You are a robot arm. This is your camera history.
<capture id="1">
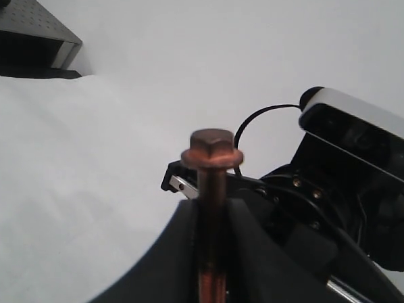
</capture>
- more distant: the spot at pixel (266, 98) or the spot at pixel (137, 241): The spot at pixel (266, 98).
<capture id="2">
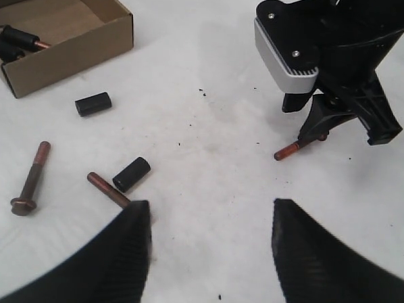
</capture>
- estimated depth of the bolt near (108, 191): 12.1 inches.
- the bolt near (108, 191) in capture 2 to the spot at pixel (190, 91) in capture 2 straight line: 6.3 inches.
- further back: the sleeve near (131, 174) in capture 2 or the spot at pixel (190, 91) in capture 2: The spot at pixel (190, 91) in capture 2.
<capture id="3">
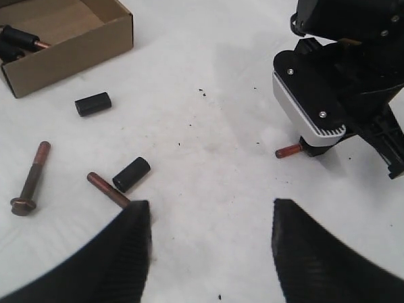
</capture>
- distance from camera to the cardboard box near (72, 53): 14.2 inches.
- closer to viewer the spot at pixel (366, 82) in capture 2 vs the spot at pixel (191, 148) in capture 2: The spot at pixel (366, 82) in capture 2.
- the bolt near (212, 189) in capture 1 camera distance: 4.1 inches.
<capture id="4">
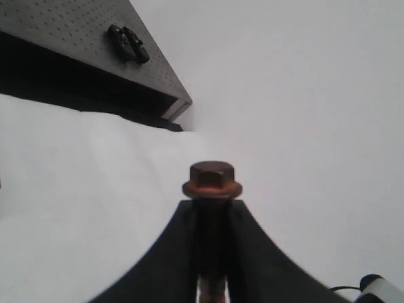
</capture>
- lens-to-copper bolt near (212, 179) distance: 4.3 inches.
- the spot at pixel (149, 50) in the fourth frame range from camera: 35.6 inches.
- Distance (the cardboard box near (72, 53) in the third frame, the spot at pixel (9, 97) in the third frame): 3.1 inches.
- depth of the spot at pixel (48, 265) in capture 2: 10.9 inches.
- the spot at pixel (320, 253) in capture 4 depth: 28.4 inches.
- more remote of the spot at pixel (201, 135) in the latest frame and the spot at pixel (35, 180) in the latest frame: The spot at pixel (201, 135) in the latest frame.
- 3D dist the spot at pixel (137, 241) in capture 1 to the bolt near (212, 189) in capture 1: 15.7 inches.
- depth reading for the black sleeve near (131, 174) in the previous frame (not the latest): 12.3 inches.
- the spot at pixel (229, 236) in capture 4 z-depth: 3.9 inches.
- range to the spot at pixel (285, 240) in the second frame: 4.1 inches.
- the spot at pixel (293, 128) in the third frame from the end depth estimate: 15.3 inches.
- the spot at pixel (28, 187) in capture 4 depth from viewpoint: 16.0 inches.
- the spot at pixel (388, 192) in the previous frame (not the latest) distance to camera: 14.2 inches.
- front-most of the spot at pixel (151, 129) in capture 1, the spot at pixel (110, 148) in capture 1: The spot at pixel (110, 148) in capture 1.
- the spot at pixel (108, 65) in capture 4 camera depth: 25.6 inches.
